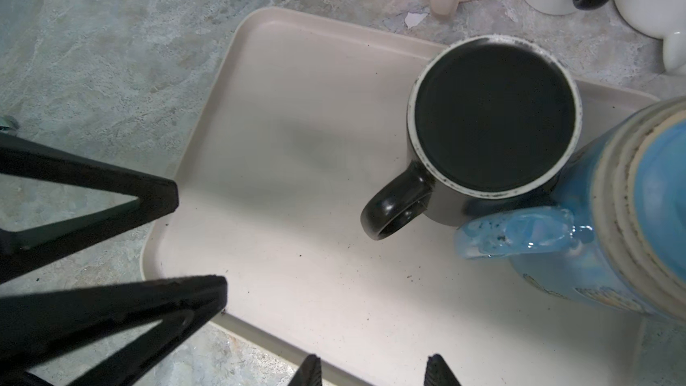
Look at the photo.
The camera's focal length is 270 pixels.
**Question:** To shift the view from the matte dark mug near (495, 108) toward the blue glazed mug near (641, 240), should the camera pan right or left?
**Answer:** right

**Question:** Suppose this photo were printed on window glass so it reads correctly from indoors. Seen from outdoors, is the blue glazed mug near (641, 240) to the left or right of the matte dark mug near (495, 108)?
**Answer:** left

